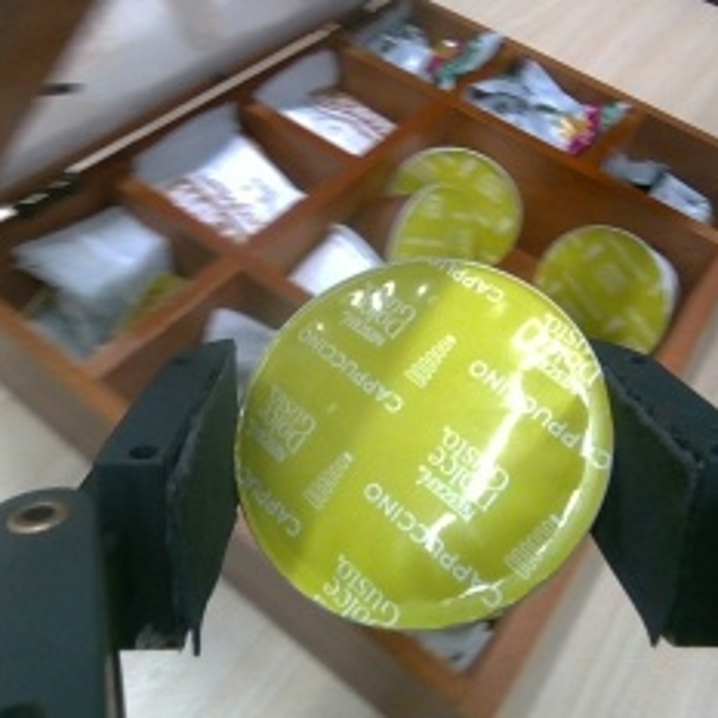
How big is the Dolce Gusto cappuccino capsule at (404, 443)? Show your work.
Real span ≈ 4.7 cm
Edge pixels: (238, 443), (611, 443)
Apparent span = 611 - 238 = 373 px
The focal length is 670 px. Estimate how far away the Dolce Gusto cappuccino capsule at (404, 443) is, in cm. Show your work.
Distance from the camera = focal length · real span / apparent span = 670 · 4.7 / 373 = 8.4 cm
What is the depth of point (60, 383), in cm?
17.8
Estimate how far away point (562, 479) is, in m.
0.076
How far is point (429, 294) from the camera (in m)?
0.089
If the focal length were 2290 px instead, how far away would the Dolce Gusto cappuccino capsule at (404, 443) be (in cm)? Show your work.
Distance from the camera = focal length · real span / apparent span = 2290 · 4.7 / 373 = 28.9 cm
